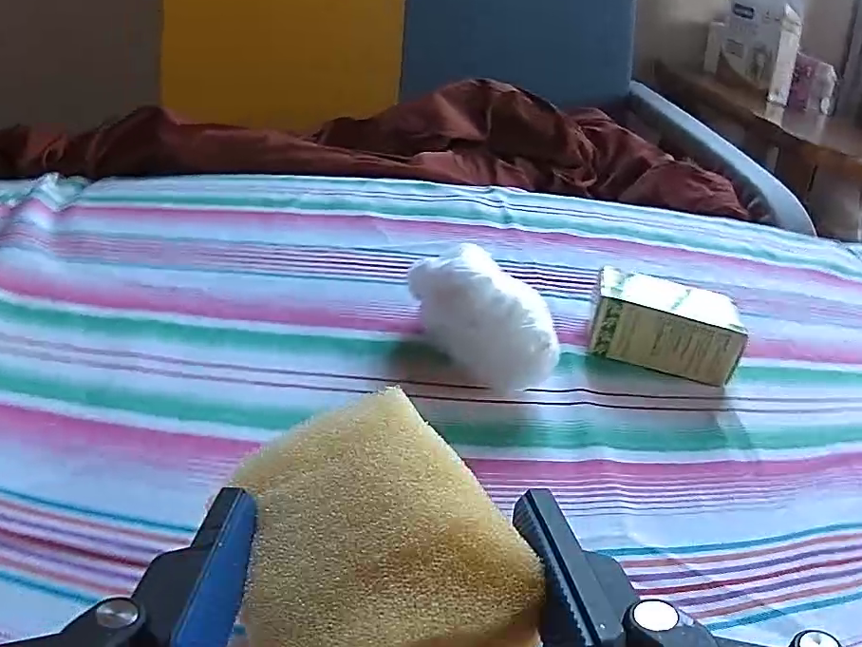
Input: Can you tell whether the yellow sponge is farther from the camera or closer to it than the small green box seen at (666, 338)?
Output: closer
Input: With the striped cloth seen at (766, 490) as the goal, is the required motion of the yellow sponge to the left or to the right in the image?
Output: right
Input: quick one: does the striped cloth seen at (766, 490) move right or left to get to the white wad?
Output: left
Input: To put the small green box seen at (666, 338) where the yellow sponge is, should it go right or left in the photo?
Output: left
